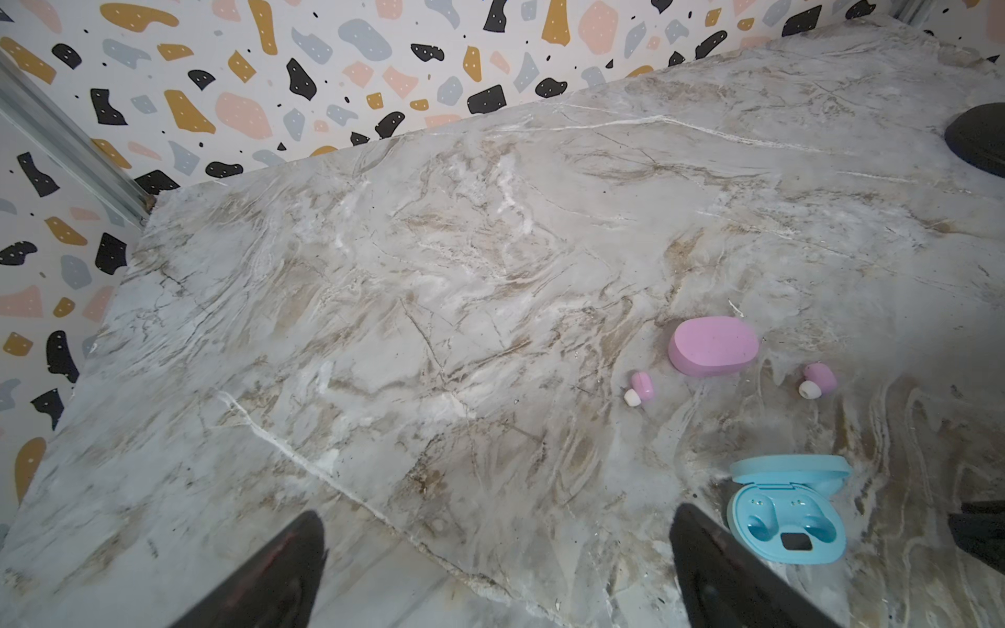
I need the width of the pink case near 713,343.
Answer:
4.2 centimetres
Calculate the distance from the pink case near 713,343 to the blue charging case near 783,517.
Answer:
10.9 centimetres
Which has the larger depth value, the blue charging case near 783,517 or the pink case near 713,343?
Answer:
the pink case
